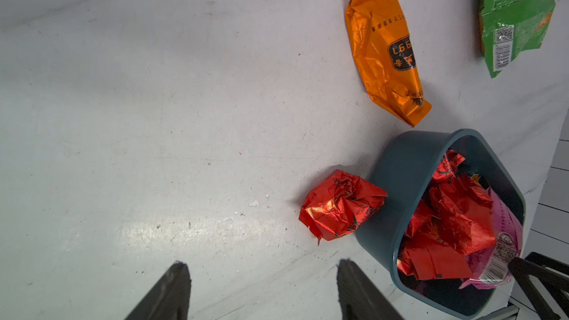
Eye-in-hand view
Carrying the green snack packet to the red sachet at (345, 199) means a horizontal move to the left in the frame.
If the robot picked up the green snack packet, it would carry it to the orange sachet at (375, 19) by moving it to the left in the frame.
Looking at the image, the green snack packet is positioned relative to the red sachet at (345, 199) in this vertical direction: up.
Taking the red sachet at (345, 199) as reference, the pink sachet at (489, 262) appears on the right side in the photo.
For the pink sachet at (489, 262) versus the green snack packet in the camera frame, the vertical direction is down.
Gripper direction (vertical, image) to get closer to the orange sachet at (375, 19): up.
